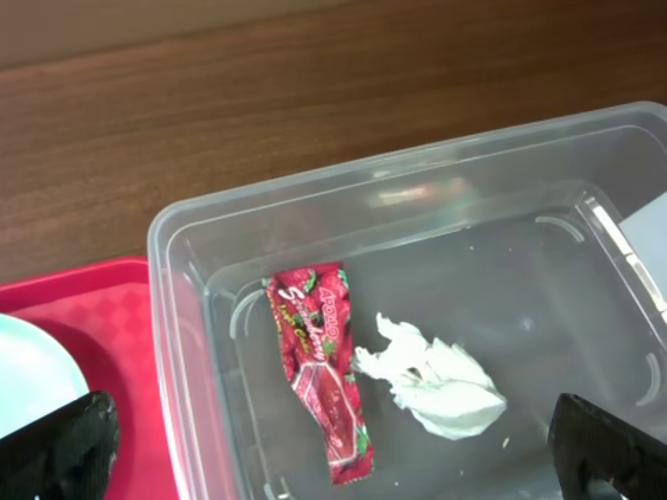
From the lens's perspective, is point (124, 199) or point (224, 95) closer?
point (124, 199)

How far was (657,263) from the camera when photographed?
0.301m

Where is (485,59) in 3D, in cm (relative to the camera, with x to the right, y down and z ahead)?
(14.6, -18.3, 42.9)

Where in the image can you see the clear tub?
(449,150)

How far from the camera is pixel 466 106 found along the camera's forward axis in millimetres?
403

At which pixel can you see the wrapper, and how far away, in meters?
(321,364), 0.281 meters

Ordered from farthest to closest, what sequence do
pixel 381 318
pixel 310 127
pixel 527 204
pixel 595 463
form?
pixel 310 127 → pixel 527 204 → pixel 381 318 → pixel 595 463

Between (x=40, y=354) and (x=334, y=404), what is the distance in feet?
0.604

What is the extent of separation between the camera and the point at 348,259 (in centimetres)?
32.6

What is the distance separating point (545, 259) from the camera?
13.20 inches

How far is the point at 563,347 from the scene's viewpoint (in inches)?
12.13

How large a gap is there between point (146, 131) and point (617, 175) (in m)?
0.361

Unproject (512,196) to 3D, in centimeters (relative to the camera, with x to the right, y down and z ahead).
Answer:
(12.7, -3.8, 32.0)

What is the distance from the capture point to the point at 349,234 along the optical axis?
0.300 meters

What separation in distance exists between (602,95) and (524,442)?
0.326 m

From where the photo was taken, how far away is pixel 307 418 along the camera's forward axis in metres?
0.279

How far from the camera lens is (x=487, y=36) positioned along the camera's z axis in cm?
44.2

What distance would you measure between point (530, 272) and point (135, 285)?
0.281m

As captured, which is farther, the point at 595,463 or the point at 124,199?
the point at 124,199
